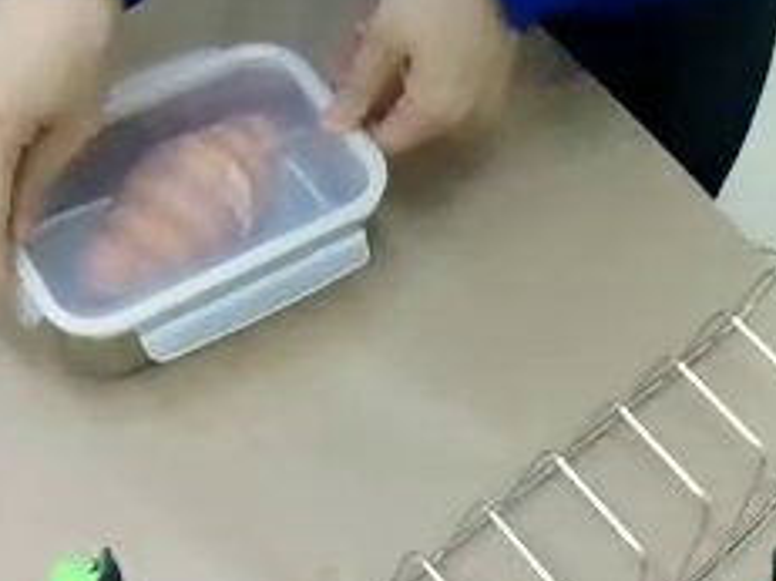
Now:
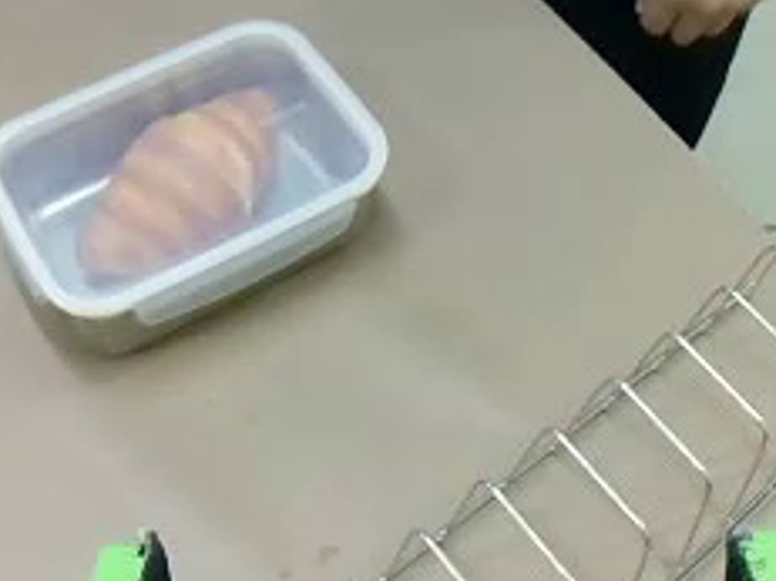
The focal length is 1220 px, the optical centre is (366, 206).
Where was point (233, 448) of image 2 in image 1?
[231, 469]
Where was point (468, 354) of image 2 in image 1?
[466, 377]
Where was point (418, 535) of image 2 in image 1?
[414, 558]
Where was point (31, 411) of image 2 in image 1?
[30, 430]
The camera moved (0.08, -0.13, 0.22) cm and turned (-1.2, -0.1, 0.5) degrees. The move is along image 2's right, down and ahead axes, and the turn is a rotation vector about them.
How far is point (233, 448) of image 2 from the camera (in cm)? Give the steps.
Same point in image 1: (231, 469)
Lens distortion: small
With the camera's turn undone = (231, 469) rotated by (1.2, 0.1, -0.5) degrees = (236, 443)
Parallax in y = 443 - 448 = -5 px, too small to triangulate
Estimated depth ≈ 57.7 cm
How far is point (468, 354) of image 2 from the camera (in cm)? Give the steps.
Same point in image 1: (466, 377)
Lens distortion: small
With the camera's turn undone = (466, 377) rotated by (1.2, 0.1, -0.5) degrees = (469, 350)
Parallax in y = 350 - 354 = -4 px, too small to triangulate
Estimated depth ≈ 61.4 cm
